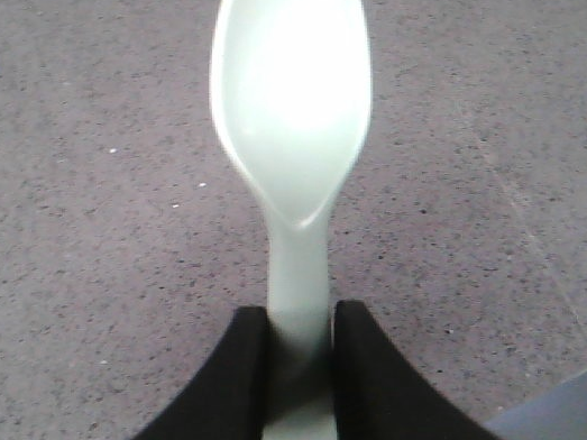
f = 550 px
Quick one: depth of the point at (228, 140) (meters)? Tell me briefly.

I'd estimate 0.112m.

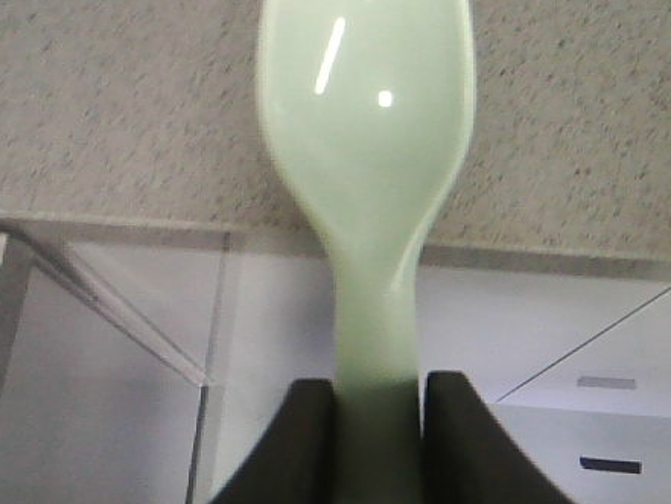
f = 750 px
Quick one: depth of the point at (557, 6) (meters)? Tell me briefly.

I'd estimate 0.450m.

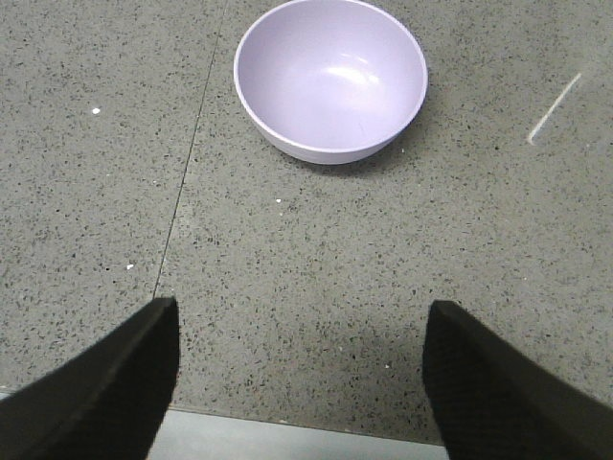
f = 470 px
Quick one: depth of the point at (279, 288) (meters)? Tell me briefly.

I'd estimate 0.325m.

